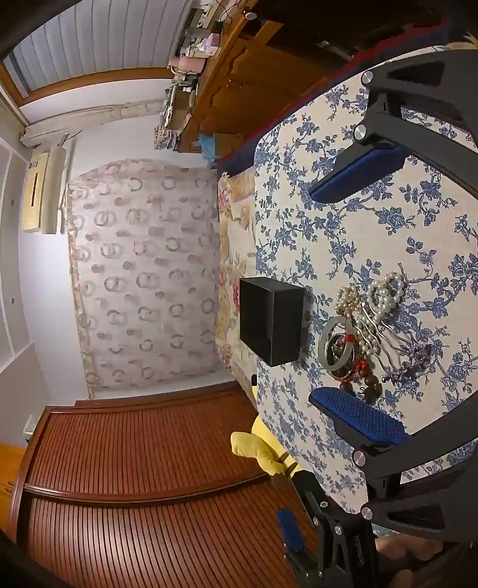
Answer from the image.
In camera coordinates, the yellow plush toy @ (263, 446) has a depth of 65.5 centimeters.
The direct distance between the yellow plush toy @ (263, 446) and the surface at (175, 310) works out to 173.5 centimeters.
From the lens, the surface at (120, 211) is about 184.2 centimeters away.
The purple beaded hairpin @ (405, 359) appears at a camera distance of 18.6 centimeters.
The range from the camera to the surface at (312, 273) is 32.5 centimeters.
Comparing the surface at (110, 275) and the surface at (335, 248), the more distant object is the surface at (110, 275).
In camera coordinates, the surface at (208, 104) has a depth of 117.3 centimeters.
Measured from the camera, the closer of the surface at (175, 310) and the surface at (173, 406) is the surface at (173, 406).
